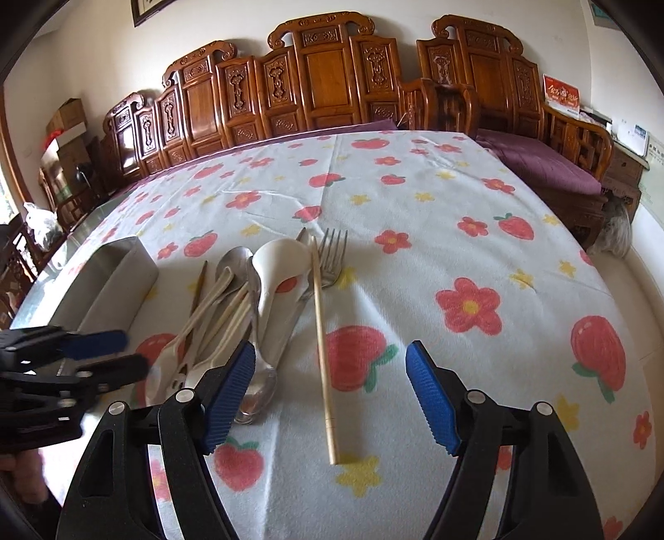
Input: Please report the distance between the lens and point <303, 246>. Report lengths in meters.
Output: approx. 0.222 m
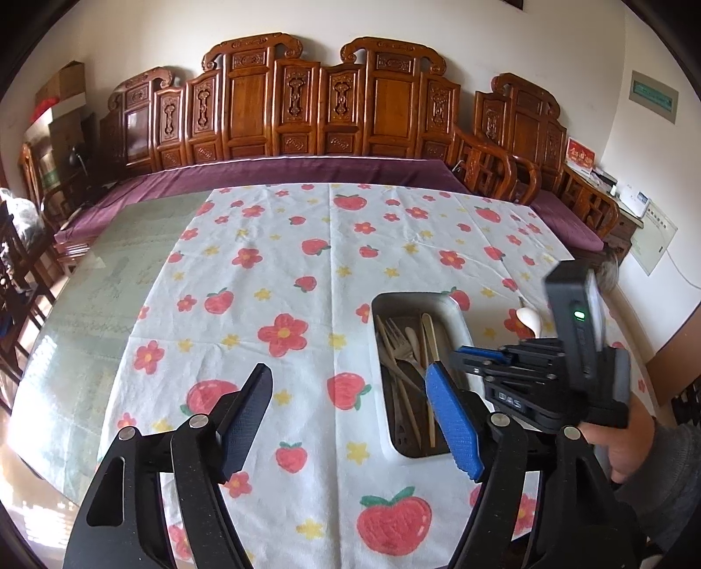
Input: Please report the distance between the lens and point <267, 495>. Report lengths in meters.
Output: approx. 0.218 m
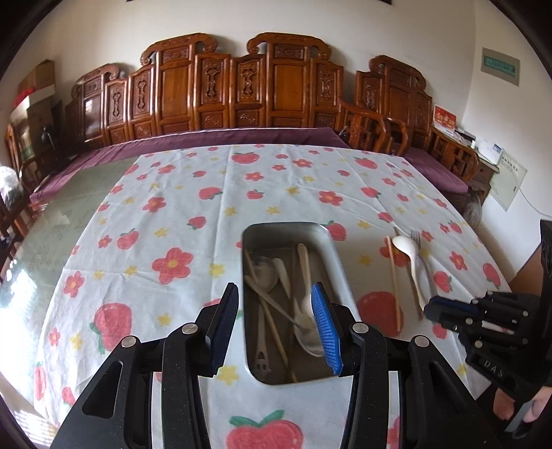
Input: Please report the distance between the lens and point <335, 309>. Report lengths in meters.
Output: approx. 0.098 m
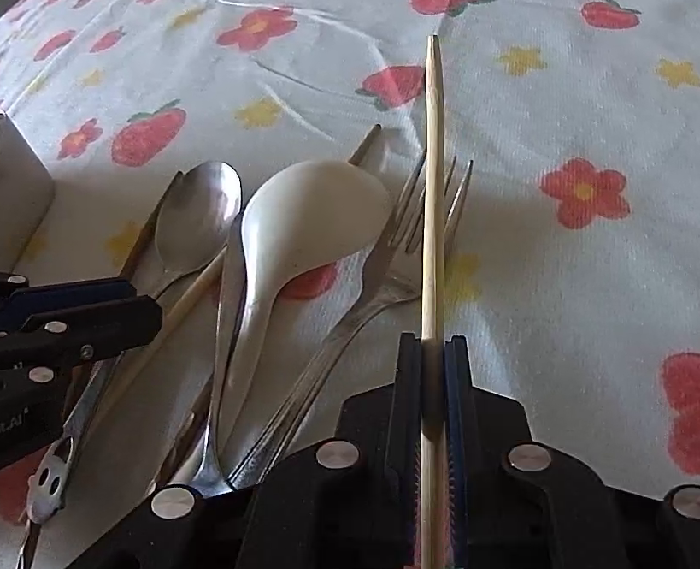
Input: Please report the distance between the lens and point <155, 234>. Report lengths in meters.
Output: approx. 0.229 m
